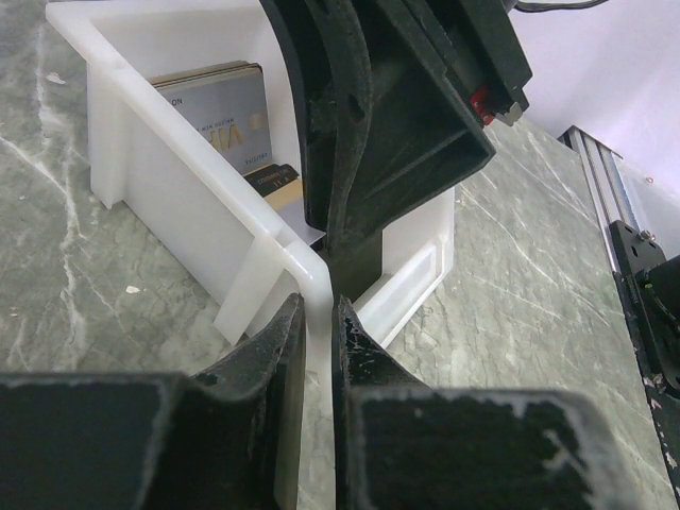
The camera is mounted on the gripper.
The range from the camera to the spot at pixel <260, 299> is 15.6 cm.
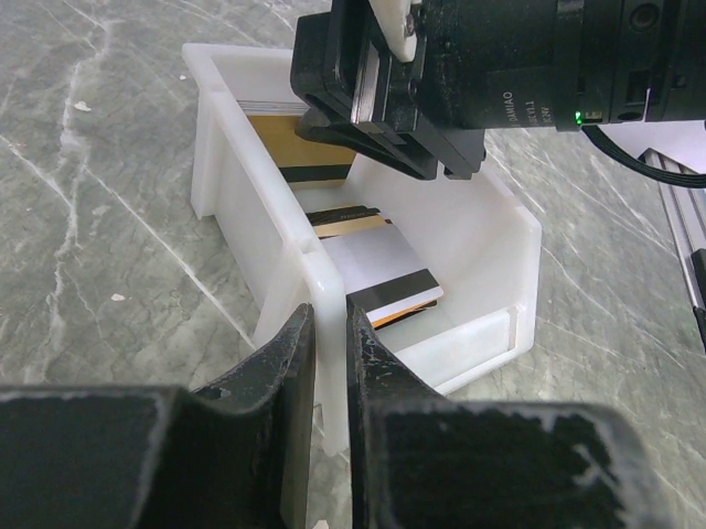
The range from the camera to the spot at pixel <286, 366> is 8.9 cm.
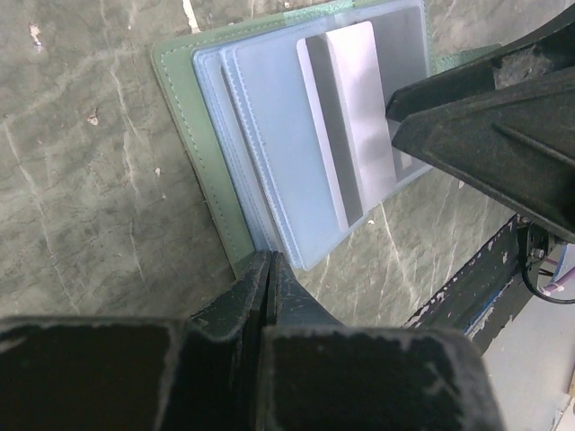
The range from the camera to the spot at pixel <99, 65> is 10.8 cm.
